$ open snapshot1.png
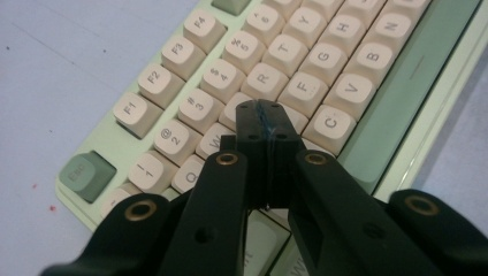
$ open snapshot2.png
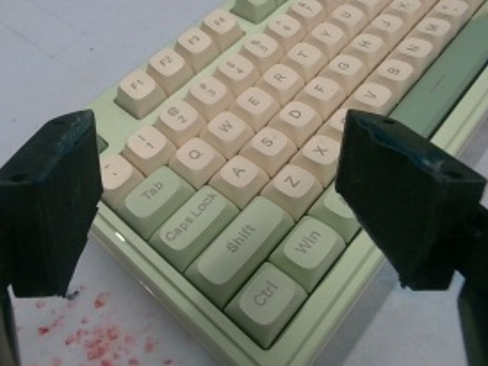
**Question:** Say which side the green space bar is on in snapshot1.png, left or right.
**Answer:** right

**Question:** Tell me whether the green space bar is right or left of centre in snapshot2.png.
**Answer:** right

